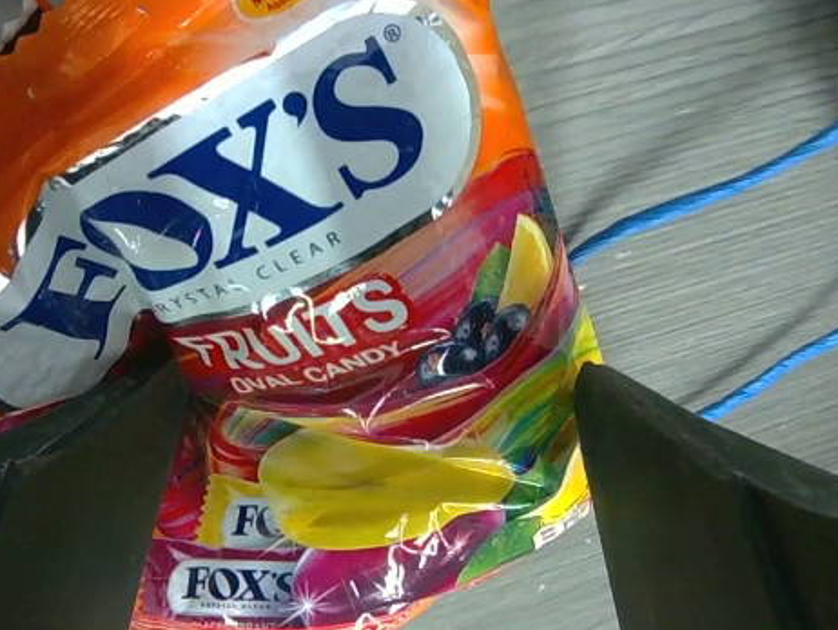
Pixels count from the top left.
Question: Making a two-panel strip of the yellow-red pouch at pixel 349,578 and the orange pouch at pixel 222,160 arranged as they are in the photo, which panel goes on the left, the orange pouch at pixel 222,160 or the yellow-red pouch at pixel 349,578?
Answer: the orange pouch

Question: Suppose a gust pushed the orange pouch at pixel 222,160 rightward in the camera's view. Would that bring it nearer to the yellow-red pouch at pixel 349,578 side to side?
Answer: yes

